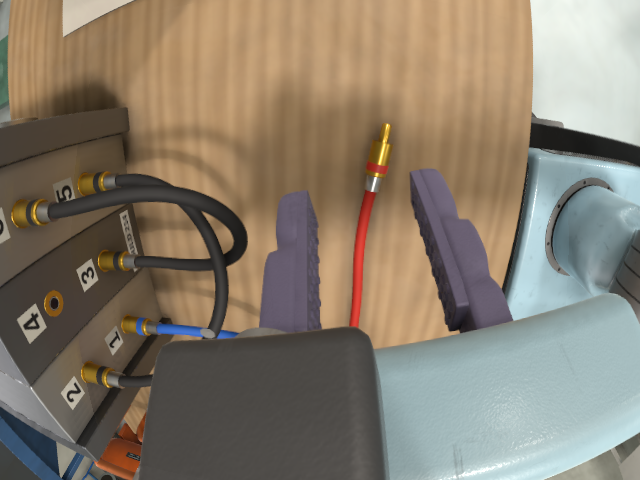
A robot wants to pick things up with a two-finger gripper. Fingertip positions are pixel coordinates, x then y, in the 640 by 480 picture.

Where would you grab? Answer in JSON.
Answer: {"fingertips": [[343, 234], [377, 238]]}

